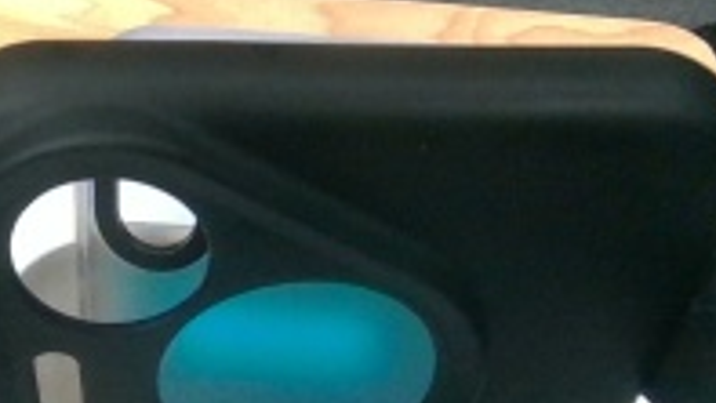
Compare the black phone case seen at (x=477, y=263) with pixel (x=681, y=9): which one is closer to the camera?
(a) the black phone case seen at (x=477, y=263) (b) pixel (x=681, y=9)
(a) the black phone case seen at (x=477, y=263)
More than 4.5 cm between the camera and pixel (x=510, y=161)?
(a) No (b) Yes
(b) Yes
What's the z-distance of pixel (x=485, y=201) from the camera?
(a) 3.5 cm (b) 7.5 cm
(b) 7.5 cm
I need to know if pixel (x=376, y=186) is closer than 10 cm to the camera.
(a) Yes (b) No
(a) Yes
